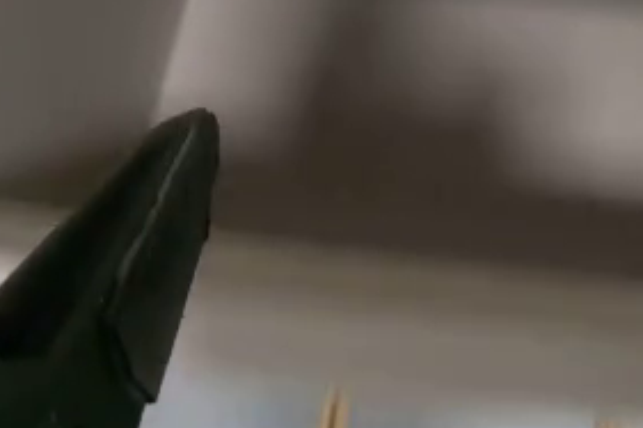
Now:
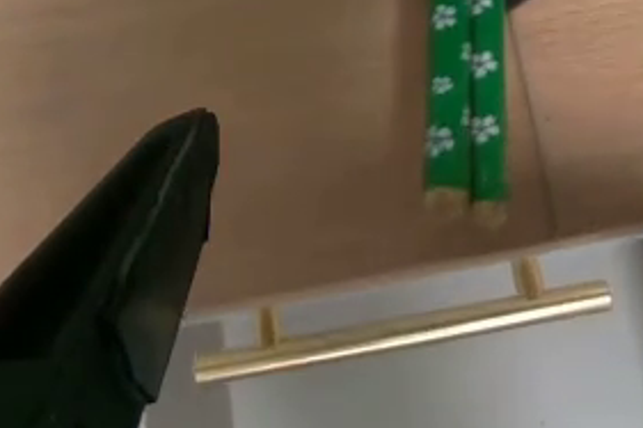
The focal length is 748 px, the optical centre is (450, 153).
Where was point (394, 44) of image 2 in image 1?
out of view
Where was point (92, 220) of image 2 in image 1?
on the gripper
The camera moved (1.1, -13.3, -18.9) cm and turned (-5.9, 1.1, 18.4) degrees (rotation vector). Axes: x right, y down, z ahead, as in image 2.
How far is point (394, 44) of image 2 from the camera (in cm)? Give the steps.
In image 1: out of view, so can't triangulate
Estimated depth: about 15.4 cm
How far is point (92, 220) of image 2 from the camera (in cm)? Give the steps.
In image 1: it moves with the camera, so can't triangulate
Estimated depth: about 9.2 cm
